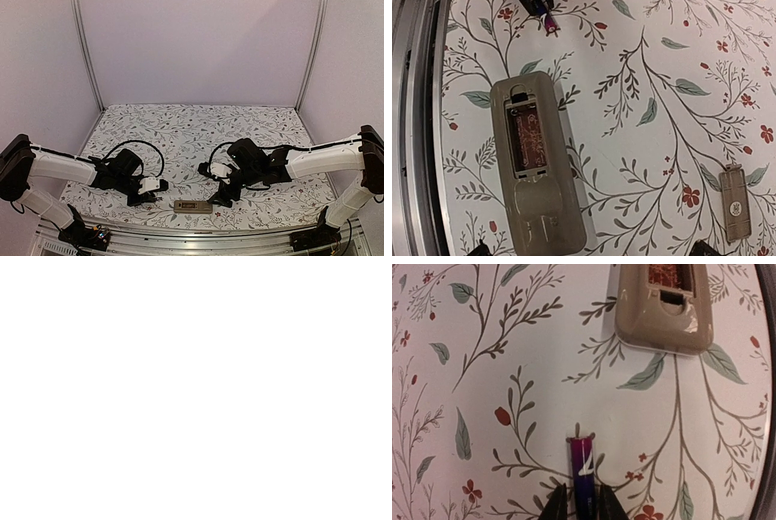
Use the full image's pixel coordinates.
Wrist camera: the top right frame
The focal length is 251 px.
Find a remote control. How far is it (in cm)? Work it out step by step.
Position in the image: (538, 169)
Opposite edges: (499, 174), (568, 159)
Size in pixels = sqrt((568 - 499)^2 + (174 - 159)^2) = 71 px
Actual size ≈ 4.8 cm
Depth = focal length * actual size / size in pixels = 251 * 4.8 / 71 = 17.0 cm
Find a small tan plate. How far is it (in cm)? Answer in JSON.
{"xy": [734, 202], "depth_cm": 16.6}
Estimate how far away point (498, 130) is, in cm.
16.8
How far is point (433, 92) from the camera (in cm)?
20.0
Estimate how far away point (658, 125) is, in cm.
18.6
